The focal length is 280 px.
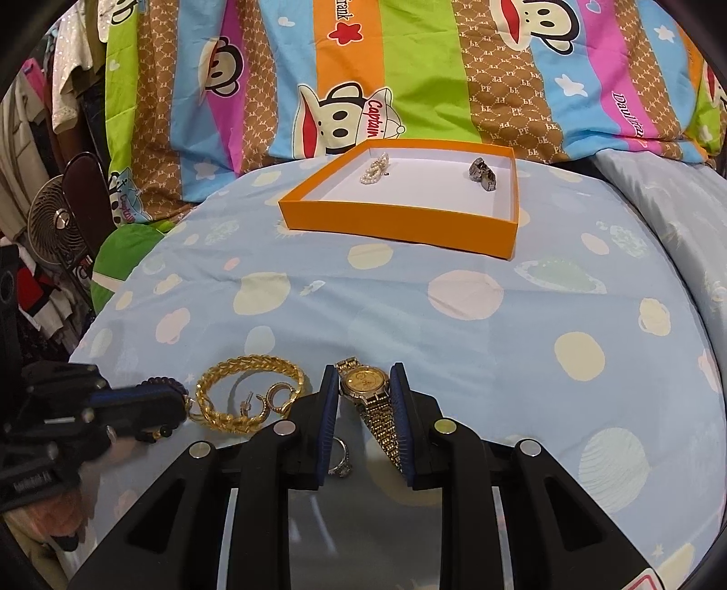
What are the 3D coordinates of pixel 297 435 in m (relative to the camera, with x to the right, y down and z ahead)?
(-0.020, 0.039, 0.076)

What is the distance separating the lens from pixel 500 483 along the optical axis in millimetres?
63

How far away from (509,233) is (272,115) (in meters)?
0.572

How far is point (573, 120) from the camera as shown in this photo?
0.917 feet

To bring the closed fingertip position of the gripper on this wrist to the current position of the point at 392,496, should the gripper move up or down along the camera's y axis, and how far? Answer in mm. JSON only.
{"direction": "down", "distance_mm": 46}

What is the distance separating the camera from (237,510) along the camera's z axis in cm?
4.6

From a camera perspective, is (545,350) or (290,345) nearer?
(545,350)

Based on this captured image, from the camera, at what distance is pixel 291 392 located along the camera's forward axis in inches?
5.73

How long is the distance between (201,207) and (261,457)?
463 millimetres

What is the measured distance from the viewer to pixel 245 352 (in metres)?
0.172

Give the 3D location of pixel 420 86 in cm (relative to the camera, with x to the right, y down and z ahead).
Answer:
(9.4, -37.8, 37.1)

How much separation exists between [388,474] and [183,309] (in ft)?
0.722

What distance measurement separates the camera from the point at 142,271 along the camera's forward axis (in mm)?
301

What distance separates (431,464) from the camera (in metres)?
0.068

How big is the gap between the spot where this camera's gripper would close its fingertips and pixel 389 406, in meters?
0.017

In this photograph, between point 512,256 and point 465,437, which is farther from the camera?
point 512,256

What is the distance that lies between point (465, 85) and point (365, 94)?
0.182 meters

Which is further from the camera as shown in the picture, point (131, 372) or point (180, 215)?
point (180, 215)

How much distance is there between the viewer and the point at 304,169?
390 millimetres

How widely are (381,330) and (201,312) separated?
158 mm

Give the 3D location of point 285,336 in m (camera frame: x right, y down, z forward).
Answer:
(-0.051, 0.020, 0.175)

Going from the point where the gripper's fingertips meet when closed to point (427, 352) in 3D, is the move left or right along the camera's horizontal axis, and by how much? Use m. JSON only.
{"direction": "right", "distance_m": 0.032}

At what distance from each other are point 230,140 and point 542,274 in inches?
27.50

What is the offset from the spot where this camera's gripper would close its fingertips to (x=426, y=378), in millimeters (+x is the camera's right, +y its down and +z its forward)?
(30, 1, 9)

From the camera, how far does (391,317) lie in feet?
0.554

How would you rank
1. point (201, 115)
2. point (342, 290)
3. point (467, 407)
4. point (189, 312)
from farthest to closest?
point (201, 115) > point (189, 312) > point (342, 290) > point (467, 407)

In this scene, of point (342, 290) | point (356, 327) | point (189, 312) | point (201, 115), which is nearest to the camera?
point (356, 327)
